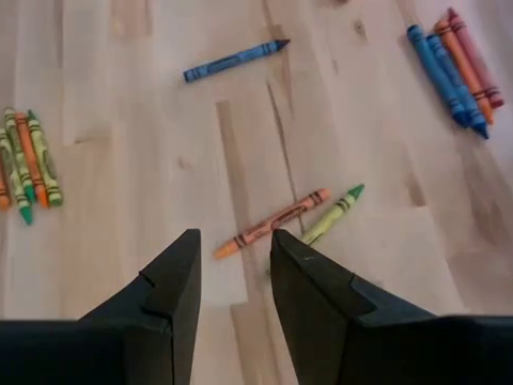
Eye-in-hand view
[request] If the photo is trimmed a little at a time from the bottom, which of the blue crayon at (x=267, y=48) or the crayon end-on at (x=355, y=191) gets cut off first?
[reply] the crayon end-on
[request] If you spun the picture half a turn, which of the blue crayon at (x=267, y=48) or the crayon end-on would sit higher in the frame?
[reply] the crayon end-on
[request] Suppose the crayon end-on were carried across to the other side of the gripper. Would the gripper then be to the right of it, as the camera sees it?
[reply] yes
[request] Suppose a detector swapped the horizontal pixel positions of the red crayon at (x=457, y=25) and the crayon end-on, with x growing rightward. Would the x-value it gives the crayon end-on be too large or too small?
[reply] too large
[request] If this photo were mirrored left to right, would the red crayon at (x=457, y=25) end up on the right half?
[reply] no
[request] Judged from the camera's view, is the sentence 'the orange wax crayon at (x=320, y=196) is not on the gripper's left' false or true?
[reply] true
